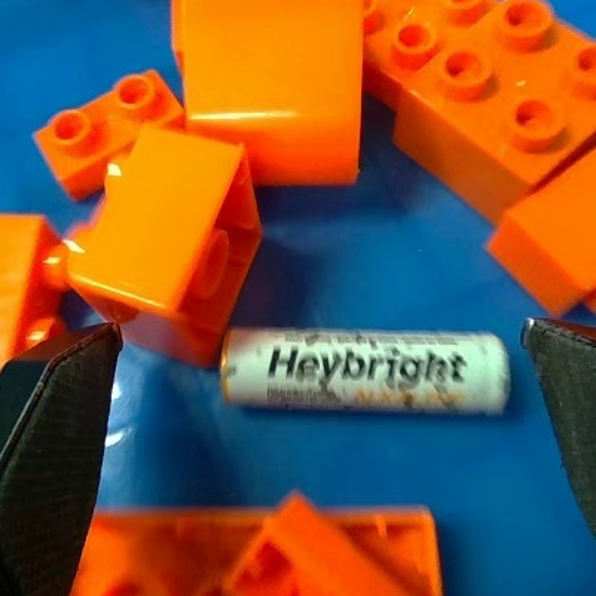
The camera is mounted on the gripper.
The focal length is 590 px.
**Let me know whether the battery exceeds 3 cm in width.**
no

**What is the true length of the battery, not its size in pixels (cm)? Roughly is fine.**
Best guess, 5 cm.

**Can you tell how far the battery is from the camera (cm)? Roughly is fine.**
Roughly 10 cm.

